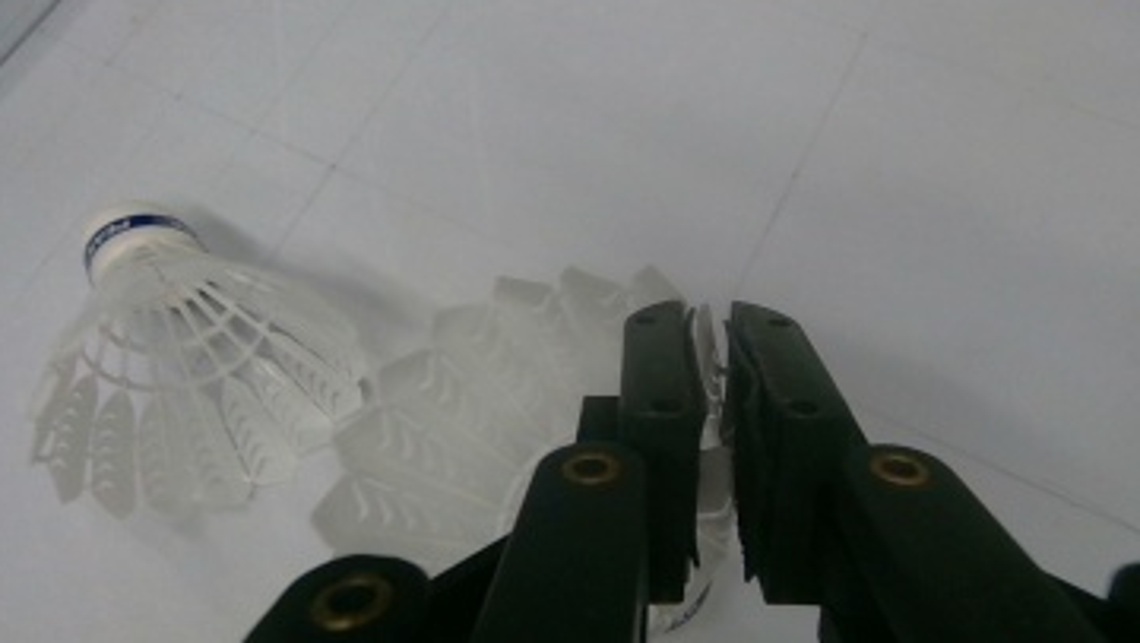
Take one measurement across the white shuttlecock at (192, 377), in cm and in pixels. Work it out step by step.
Actual span ≈ 7.0 cm
Opposite edges: (61, 338), (334, 421)
Apparent span = sqrt((334 - 61)^2 + (421 - 338)^2) = 285 px
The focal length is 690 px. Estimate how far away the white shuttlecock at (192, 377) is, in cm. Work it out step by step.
Distance from the camera = focal length * actual span / apparent span = 690 * 7.0 / 285 = 16.9 cm
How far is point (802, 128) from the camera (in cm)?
19.0
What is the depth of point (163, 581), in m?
0.16
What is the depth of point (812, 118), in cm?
19.0
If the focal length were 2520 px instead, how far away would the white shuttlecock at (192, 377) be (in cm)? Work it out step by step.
Distance from the camera = focal length * actual span / apparent span = 2520 * 7.0 / 285 = 61.9 cm
